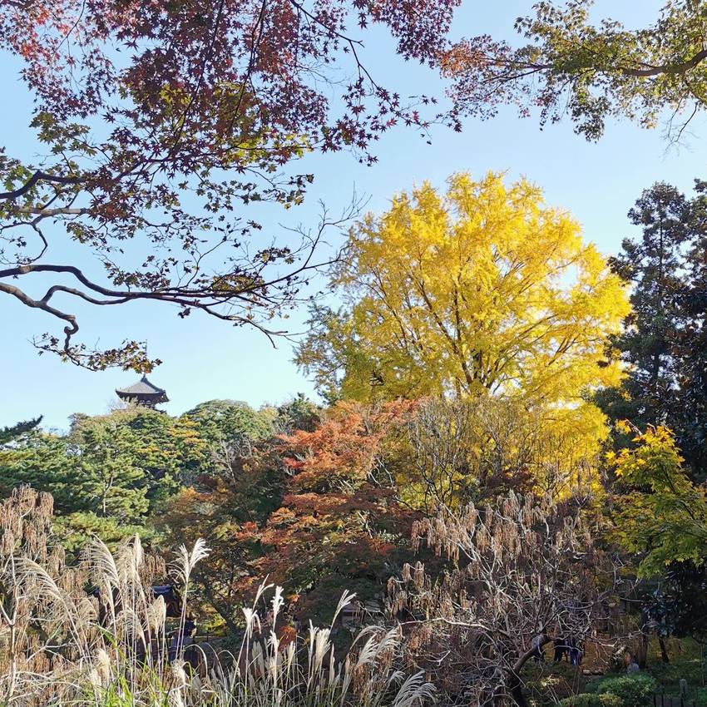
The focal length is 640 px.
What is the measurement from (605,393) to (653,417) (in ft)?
6.36

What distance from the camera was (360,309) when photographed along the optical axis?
12.5 metres

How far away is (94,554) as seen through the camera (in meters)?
3.66

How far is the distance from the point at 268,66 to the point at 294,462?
19.8 feet

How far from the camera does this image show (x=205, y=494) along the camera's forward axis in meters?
11.8

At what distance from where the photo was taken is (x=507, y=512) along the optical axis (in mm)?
7152

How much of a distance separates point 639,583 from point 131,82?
25.8 ft

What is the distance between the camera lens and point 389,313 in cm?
1254

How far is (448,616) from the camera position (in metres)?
6.10

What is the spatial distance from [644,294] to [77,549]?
44.3 feet

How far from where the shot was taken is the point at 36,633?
32.0ft

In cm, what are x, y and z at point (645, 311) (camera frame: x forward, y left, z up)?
(1387, -631, 91)

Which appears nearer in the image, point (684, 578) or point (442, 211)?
point (684, 578)

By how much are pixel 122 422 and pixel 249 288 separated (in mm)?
24114

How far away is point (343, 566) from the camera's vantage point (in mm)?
7875

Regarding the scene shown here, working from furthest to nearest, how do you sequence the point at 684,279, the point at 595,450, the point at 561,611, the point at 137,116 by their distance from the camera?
the point at 595,450
the point at 684,279
the point at 561,611
the point at 137,116

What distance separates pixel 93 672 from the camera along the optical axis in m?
2.96

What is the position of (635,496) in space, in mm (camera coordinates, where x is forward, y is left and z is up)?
(7715, -3388, -1712)

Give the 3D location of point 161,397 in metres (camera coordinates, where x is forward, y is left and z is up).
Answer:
(40.94, 12.21, -2.83)

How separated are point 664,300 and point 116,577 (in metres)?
12.4

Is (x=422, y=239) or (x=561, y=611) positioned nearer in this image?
(x=561, y=611)

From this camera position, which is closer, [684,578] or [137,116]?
[137,116]

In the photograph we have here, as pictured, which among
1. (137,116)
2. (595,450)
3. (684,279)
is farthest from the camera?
(595,450)
